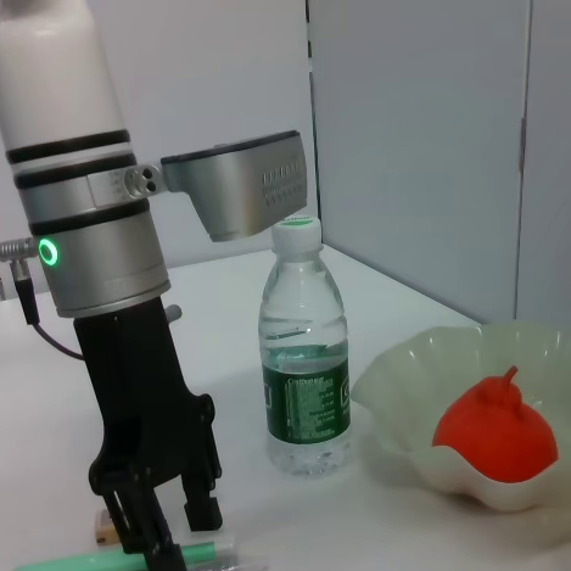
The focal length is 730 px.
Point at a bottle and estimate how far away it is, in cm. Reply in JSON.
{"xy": [304, 350], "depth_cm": 48.2}
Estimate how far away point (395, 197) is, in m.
0.857
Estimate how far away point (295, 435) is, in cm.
49.9
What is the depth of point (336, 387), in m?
0.496
